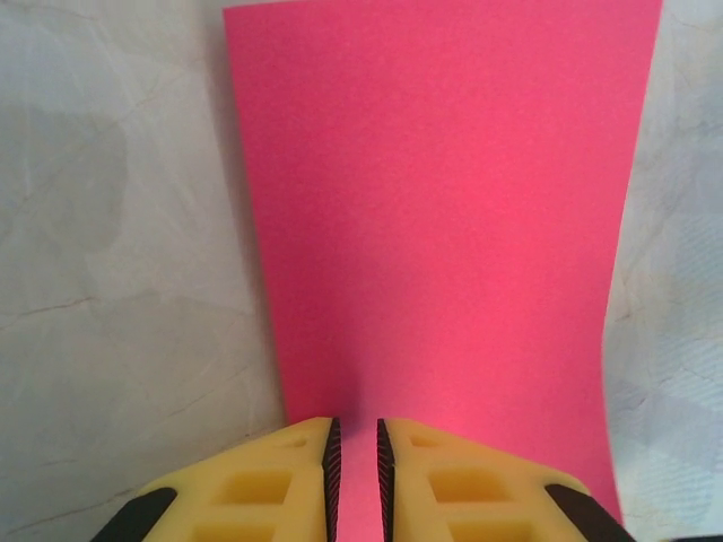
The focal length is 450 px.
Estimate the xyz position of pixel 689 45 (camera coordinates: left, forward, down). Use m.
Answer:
(-0.137, 0.180, -0.093)

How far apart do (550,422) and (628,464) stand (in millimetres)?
116

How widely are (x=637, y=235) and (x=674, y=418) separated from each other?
5.11 inches

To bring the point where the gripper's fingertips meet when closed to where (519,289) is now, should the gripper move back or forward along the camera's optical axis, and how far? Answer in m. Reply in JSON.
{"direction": "forward", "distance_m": 0.023}

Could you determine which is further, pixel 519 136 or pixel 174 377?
pixel 519 136

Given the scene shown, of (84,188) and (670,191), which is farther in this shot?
(670,191)

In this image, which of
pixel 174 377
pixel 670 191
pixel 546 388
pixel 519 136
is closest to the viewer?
pixel 174 377

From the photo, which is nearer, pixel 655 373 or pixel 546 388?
pixel 546 388

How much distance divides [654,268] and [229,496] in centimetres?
20.1

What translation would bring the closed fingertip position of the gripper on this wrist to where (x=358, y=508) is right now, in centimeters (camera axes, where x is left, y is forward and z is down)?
(0.0, 1.1, 2.0)

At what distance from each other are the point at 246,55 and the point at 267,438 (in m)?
0.066

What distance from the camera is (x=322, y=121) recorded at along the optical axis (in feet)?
0.271

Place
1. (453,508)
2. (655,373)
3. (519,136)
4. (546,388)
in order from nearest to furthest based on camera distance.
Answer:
1. (453,508)
2. (519,136)
3. (546,388)
4. (655,373)

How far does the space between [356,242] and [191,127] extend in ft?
0.121

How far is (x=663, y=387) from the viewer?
224mm

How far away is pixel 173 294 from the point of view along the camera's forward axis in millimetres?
76

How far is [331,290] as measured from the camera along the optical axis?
0.295ft

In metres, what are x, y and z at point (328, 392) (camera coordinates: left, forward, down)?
(0.006, 0.094, 0.025)

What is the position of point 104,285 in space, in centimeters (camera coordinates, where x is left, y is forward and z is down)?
(4.0, 6.9, 0.2)

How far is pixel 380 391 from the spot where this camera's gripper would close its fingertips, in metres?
0.012

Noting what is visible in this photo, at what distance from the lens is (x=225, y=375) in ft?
0.275

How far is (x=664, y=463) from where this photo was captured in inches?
9.61

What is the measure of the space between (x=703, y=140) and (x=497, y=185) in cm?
16.7

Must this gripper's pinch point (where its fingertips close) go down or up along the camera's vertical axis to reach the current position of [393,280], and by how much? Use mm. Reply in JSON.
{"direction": "up", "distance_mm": 33}

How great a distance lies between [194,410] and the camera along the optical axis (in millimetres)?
81

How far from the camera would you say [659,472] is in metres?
0.240

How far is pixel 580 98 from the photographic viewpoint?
0.388 ft
